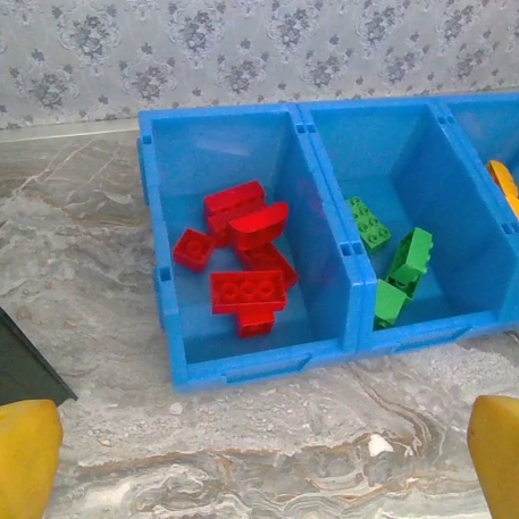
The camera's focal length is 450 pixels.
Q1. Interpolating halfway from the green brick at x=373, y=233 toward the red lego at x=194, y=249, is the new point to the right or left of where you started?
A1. Left.

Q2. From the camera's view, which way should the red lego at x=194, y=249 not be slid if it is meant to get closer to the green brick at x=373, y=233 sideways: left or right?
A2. Left.

